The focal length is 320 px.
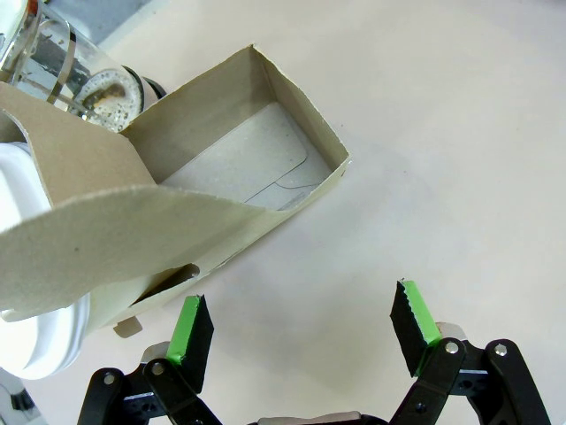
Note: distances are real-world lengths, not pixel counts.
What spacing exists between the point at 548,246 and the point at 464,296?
0.313 ft

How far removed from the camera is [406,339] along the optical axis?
0.113 m

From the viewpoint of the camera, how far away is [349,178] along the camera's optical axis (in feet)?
0.776

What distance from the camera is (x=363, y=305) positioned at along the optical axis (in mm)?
229

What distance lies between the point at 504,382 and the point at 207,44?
12.28 inches

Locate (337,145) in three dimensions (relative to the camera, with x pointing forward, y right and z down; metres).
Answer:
(0.182, 0.032, -0.042)

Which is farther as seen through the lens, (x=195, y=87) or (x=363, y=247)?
(x=363, y=247)

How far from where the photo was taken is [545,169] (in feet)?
0.696

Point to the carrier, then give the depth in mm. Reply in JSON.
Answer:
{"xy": [190, 124], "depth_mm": 208}

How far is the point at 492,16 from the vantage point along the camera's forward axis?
224 mm

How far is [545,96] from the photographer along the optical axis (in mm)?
214

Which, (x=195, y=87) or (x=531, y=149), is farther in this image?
(x=531, y=149)

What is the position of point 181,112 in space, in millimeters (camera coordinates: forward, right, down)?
(190, -64, -66)

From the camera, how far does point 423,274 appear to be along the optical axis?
0.224 meters

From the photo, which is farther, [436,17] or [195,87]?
[436,17]

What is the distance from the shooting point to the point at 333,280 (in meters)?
0.234

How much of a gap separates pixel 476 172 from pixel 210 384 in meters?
0.280

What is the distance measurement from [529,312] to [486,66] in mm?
219

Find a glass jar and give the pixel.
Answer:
(76, 66)
